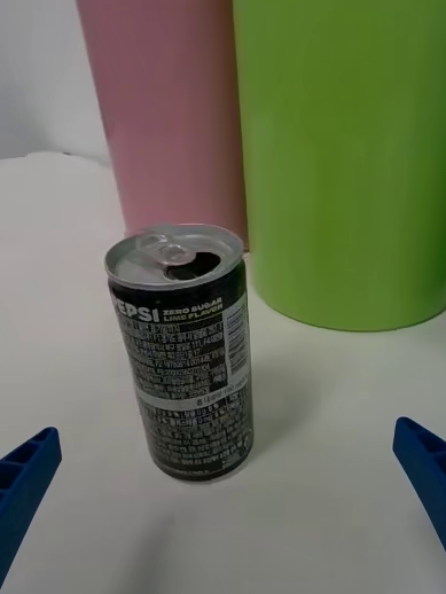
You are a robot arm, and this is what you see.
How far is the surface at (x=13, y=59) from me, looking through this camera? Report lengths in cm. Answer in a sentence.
Relative to the camera, the surface at (x=13, y=59) sits at a depth of 77 centimetres.
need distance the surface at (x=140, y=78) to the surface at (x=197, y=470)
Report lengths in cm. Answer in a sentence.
The straight-line distance between the surface at (x=140, y=78) and the surface at (x=197, y=470) is 27 centimetres.
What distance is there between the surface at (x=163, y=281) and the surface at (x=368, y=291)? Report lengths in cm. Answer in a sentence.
As the crow flies, the surface at (x=163, y=281) to the surface at (x=368, y=291) is 16 centimetres.
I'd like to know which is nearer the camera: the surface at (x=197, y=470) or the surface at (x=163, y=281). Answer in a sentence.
Of the surface at (x=197, y=470) and the surface at (x=163, y=281), nearest the camera position is the surface at (x=163, y=281).
